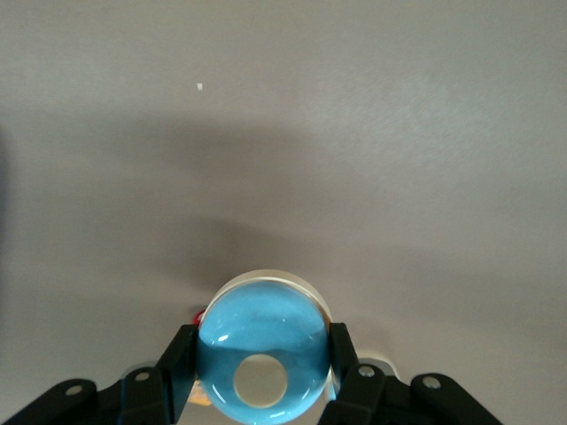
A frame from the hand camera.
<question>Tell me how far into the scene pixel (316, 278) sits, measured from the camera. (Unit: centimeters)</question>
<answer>28.8 cm</answer>
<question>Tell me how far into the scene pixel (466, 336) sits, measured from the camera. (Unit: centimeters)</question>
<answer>29.0 cm</answer>
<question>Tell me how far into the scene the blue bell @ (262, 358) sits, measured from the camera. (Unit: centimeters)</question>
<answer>12.7 cm</answer>
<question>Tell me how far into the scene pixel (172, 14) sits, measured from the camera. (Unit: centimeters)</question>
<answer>24.9 cm</answer>
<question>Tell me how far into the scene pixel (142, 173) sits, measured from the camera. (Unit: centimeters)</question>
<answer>27.8 cm</answer>
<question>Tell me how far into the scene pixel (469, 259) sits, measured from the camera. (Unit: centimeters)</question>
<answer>27.5 cm</answer>
